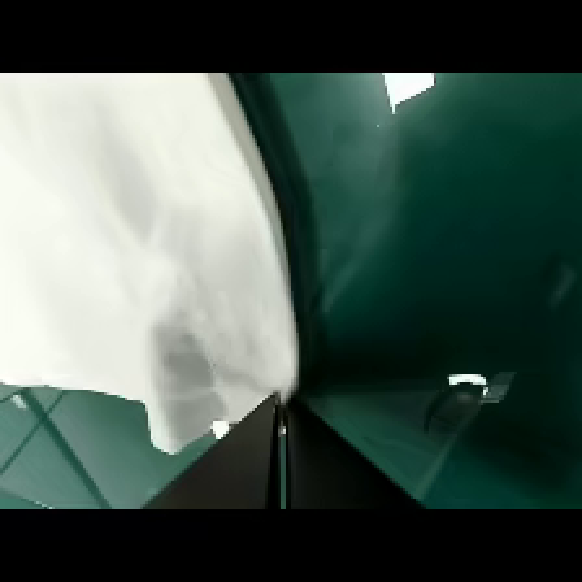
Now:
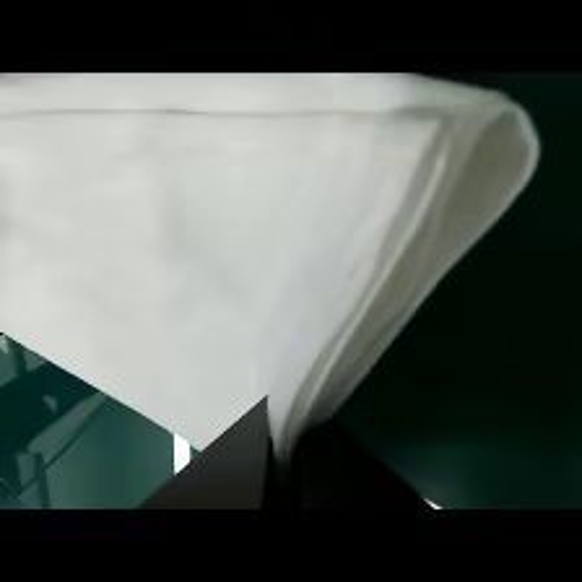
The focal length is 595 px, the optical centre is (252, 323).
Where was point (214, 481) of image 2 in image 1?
on the gripper
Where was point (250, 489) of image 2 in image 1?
on the gripper
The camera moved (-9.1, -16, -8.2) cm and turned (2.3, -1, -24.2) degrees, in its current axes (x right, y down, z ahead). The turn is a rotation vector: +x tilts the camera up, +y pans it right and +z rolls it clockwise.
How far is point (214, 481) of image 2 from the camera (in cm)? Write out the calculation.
Same point in image 1: it moves with the camera, so can't triangulate
Depth by eye ≈ 11.2 cm
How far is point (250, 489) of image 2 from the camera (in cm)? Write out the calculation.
Same point in image 1: it moves with the camera, so can't triangulate
Depth by eye ≈ 11.1 cm
